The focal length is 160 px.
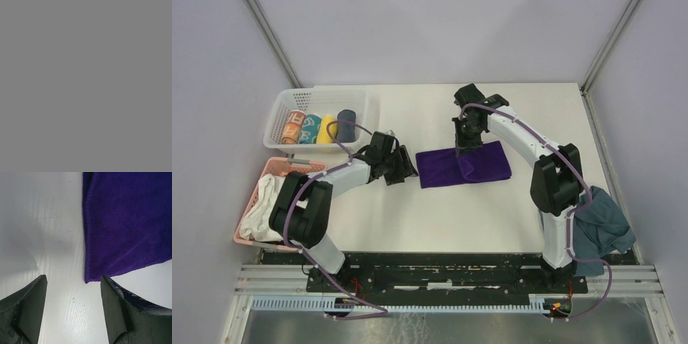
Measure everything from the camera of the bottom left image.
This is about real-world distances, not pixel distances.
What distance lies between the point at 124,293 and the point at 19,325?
0.205 ft

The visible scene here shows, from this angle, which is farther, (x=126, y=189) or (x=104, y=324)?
(x=104, y=324)

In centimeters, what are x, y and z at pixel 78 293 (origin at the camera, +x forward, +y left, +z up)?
(19.9, 1.0, -4.6)

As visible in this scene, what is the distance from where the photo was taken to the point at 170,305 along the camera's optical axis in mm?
382

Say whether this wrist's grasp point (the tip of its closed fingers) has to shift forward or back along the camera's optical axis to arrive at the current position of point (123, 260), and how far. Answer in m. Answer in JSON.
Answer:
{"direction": "forward", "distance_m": 0.065}

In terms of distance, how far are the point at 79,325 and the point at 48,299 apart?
7.9 cm

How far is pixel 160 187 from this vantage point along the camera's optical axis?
0.201m

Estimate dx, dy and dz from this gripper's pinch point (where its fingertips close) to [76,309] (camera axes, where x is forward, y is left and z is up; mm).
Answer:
(60, 1, -50)

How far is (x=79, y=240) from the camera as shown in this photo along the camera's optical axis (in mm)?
169

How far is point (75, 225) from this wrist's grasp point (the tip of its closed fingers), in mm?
53

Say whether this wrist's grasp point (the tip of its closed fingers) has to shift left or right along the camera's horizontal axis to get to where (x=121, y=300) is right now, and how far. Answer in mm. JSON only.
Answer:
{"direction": "right", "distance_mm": 32}

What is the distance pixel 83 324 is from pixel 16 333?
174 millimetres

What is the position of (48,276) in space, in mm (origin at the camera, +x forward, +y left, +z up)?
(165, 40, -20)

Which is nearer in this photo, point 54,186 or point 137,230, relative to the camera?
point 54,186

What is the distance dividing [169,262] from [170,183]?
14.4 centimetres

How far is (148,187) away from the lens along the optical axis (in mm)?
189

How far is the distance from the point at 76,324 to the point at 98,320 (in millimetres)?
43

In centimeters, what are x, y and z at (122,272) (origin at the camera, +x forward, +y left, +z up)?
(22.6, -5.2, -2.1)

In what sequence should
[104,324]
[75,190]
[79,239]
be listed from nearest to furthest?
[75,190] < [79,239] < [104,324]

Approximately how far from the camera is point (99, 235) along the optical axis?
0.177m

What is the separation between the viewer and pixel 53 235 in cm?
15.0

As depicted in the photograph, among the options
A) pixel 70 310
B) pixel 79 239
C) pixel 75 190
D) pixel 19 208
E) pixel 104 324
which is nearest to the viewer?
pixel 19 208

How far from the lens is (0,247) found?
0.417ft

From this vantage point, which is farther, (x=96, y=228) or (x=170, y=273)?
(x=170, y=273)

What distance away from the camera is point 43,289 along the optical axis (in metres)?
0.129

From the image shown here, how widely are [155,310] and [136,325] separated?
0.012m

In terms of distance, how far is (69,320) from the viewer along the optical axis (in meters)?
0.211
